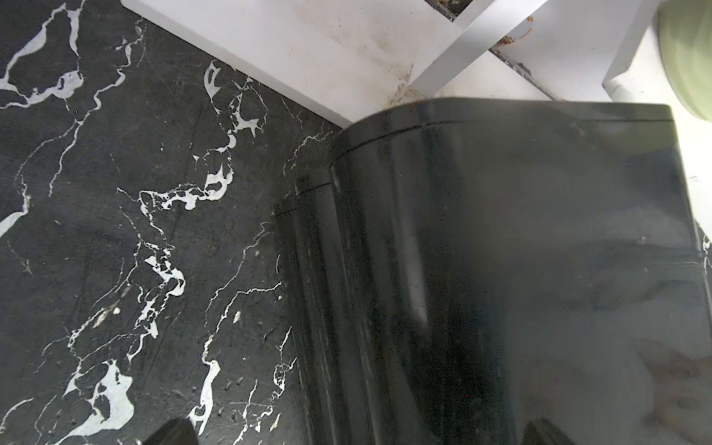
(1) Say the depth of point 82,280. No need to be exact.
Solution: approximately 9 in
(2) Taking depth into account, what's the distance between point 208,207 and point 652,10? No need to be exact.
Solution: approximately 13 in
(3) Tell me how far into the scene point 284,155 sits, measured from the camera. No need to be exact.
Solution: approximately 11 in
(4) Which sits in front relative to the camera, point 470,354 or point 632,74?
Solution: point 470,354
